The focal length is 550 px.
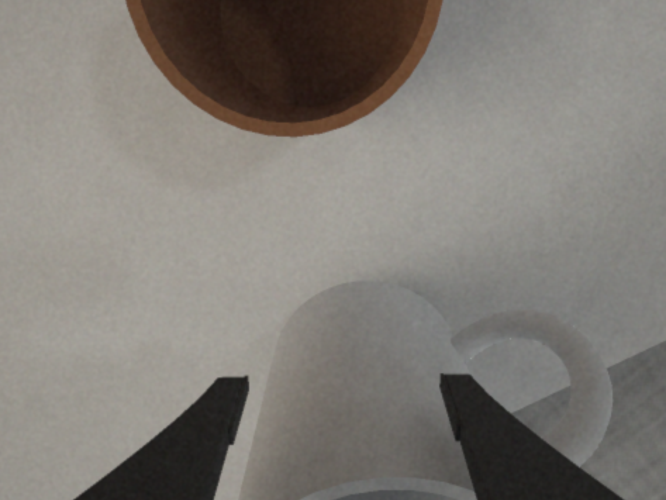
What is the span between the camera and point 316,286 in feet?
0.728

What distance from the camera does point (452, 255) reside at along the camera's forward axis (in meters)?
0.218

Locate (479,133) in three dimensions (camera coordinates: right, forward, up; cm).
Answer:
(5.5, 20.3, 4.4)

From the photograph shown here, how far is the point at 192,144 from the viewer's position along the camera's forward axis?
0.677ft

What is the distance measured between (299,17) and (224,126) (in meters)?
0.047

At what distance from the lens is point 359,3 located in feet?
0.615

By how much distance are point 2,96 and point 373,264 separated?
5.82 inches

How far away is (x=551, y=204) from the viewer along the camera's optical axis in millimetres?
211

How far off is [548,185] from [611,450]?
0.128 m

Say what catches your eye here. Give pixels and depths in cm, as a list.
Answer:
- mug (387, 416): 13.2 cm

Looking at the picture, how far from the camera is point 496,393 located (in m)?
0.235

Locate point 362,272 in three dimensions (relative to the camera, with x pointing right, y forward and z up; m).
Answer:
(0.012, 0.220, -0.009)

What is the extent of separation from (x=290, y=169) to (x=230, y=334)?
0.072m

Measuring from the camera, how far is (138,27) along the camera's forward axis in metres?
0.114

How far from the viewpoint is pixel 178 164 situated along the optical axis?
208mm
